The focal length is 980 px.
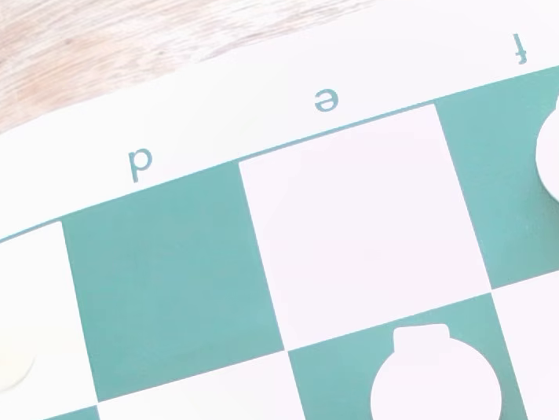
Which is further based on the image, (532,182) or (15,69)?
(15,69)

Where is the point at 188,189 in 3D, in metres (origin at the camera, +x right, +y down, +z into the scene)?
(-0.017, -0.004, 0.182)

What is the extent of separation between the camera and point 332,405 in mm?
166

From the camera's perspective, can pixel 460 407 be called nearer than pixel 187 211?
Yes

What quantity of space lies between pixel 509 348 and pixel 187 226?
2.47 inches

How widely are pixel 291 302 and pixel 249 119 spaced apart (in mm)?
36

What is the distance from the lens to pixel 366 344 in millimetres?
167

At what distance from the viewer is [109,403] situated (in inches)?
6.85

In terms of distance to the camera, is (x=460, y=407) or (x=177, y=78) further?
(x=177, y=78)

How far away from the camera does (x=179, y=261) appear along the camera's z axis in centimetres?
17.8

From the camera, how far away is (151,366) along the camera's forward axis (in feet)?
0.571

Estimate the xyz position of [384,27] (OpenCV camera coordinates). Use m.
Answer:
(0.019, -0.035, 0.183)

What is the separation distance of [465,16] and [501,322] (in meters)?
0.059

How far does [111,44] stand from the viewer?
19.5 cm

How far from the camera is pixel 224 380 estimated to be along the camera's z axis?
171 mm

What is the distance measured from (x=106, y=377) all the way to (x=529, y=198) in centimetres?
8.4

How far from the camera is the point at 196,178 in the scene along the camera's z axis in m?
0.182

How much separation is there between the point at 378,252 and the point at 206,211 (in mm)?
33

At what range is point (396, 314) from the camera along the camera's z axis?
168 millimetres

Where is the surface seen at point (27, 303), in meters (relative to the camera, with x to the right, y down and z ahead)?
(-0.050, 0.018, 0.183)

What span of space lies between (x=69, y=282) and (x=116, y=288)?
1.0cm
